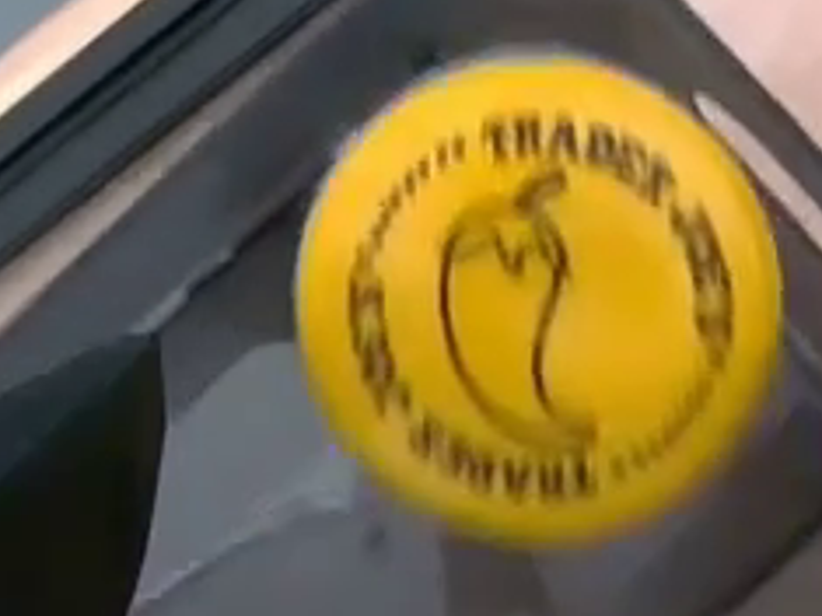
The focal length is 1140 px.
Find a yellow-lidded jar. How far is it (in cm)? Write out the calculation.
Location: (540, 295)
Opposite edges: (367, 127), (713, 474)
Size in pixels = √((713 - 367)² + (474 - 127)²) = 490 px
Real size ≈ 4.7 cm
Distance = focal length · real size / size in pixels = 1140 · 4.7 / 490 = 10.9 cm
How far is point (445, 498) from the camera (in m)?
0.110
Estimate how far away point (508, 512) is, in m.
0.109
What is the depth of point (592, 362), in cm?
10.8
